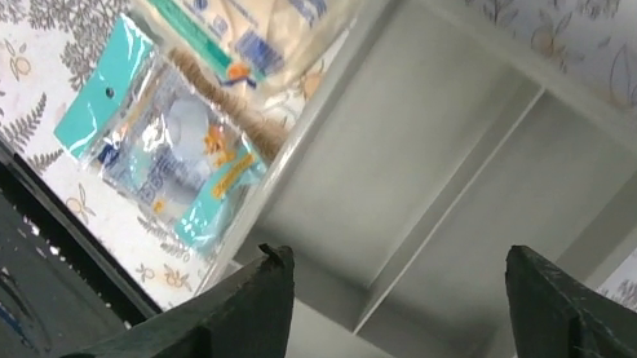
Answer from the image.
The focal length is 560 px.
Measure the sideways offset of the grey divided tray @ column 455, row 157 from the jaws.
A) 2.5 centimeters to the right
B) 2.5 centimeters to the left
A

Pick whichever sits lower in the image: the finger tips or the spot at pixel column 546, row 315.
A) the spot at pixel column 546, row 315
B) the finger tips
A

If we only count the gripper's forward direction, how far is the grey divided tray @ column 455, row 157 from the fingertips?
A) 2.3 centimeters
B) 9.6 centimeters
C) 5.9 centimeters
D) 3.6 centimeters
B

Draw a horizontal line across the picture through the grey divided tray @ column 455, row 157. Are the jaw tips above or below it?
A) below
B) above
A

